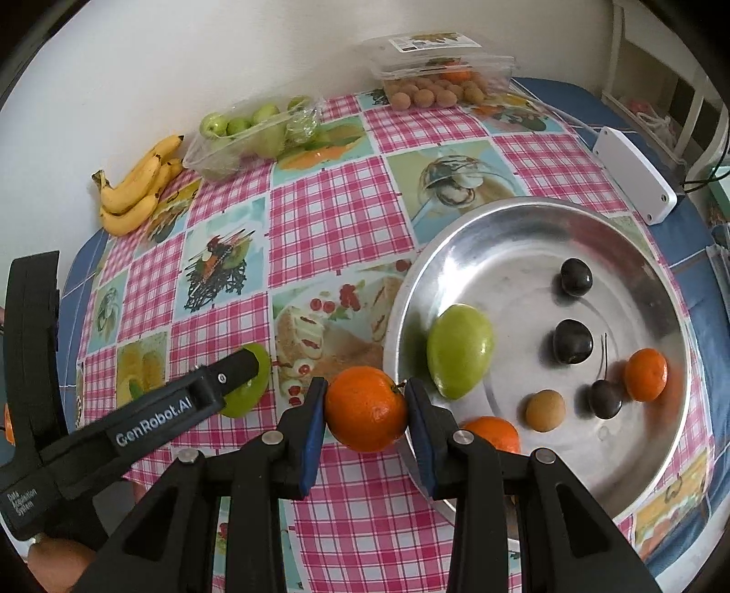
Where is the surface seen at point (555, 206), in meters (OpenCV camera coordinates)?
(0.140, -0.078, 0.157)

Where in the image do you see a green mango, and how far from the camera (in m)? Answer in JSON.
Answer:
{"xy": [461, 351], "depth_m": 0.141}

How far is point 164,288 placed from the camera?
0.848ft

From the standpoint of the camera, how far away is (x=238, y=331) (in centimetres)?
21.3

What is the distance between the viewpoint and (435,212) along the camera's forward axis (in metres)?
0.21

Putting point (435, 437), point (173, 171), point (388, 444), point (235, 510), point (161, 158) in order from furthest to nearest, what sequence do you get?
point (173, 171), point (161, 158), point (388, 444), point (435, 437), point (235, 510)

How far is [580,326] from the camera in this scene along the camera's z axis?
0.445 feet

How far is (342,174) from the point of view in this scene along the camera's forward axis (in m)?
0.25

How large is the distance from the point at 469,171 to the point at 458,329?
6.57 inches

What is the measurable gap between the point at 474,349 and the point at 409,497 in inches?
3.91

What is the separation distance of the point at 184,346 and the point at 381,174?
246 mm

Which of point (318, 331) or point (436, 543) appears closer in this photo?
point (436, 543)

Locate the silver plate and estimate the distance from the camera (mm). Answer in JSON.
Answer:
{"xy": [493, 237], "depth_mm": 177}

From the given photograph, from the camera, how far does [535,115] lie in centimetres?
23.8

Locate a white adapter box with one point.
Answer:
(634, 176)

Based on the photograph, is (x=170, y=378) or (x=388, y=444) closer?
(x=388, y=444)

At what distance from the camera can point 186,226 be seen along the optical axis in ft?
0.93

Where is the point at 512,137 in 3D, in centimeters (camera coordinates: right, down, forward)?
(16.2, -19.1, 22.8)

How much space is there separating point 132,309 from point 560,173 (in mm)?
512

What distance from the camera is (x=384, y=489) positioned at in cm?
14.9
